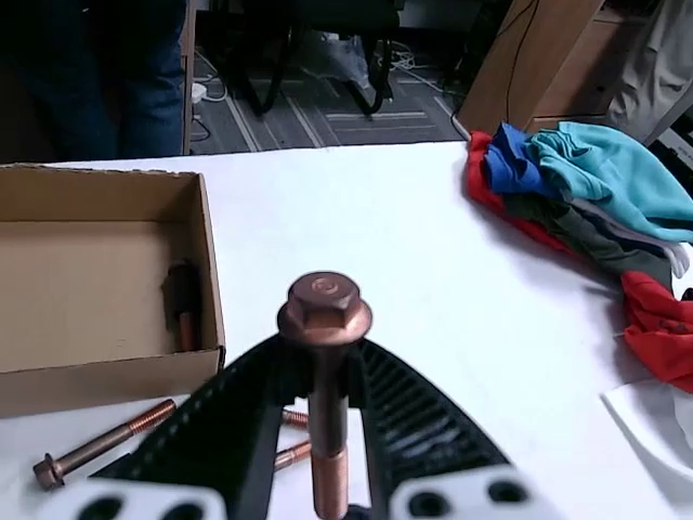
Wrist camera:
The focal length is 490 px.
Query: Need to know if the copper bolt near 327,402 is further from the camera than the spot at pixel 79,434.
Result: No.
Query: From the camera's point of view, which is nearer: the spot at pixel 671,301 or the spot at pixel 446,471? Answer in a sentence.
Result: The spot at pixel 446,471 is nearer.
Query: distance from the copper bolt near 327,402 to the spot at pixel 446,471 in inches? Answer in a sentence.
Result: I'd say 2 in.
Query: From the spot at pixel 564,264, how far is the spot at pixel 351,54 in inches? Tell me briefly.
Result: About 69 in.
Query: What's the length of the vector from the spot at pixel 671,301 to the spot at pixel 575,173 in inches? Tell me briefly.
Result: Somewhere around 6 in.
